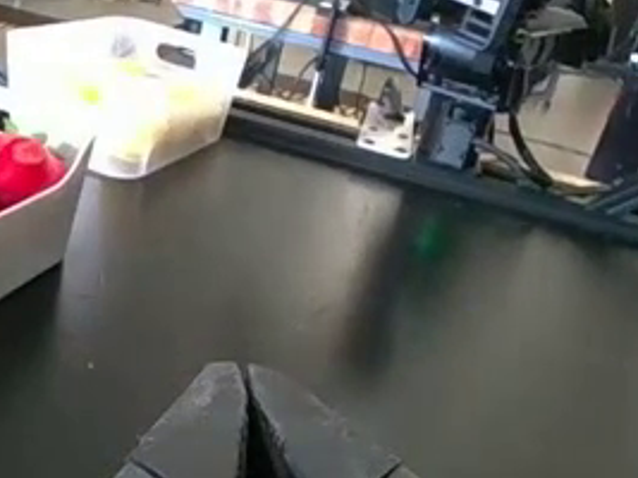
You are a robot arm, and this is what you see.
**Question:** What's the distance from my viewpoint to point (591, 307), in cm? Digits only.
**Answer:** 57.5

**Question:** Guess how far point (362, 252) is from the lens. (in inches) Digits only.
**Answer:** 22.1

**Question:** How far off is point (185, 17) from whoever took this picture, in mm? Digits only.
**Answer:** 1741

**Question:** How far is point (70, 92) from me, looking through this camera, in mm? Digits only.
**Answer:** 560

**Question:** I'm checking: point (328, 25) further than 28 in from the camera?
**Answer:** yes

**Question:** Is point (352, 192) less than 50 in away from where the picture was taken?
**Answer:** yes

